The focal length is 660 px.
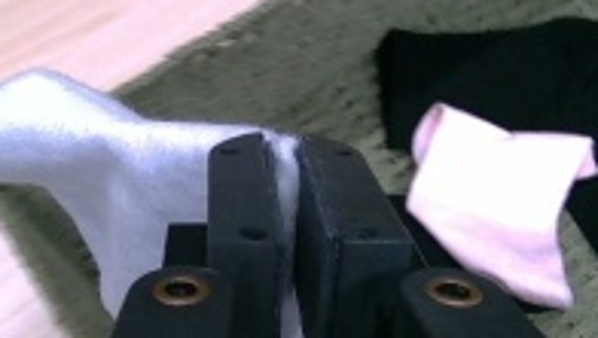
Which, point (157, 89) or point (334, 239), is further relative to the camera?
point (157, 89)

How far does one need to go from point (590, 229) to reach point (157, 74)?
0.828ft

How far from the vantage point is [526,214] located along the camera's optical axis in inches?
14.39

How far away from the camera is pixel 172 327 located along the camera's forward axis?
0.225ft

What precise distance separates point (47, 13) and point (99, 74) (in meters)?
0.06

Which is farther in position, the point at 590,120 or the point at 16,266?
the point at 590,120

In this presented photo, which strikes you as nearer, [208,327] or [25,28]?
[208,327]

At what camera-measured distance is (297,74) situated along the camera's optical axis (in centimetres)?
36.4

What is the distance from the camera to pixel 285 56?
0.34m

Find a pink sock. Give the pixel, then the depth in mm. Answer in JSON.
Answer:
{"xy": [501, 196], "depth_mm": 368}

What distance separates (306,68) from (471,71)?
0.332 feet

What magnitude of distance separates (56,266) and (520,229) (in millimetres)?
235

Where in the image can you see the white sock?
(93, 172)

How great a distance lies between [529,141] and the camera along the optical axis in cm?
37.3

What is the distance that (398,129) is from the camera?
1.259 feet

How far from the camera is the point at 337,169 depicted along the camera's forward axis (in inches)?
4.27

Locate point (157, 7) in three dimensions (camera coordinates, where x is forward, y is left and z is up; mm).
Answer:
(419, 91, 103)

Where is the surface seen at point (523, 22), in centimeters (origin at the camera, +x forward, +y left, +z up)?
(42.1, -13.5, 8.9)

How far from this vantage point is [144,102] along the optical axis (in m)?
0.29
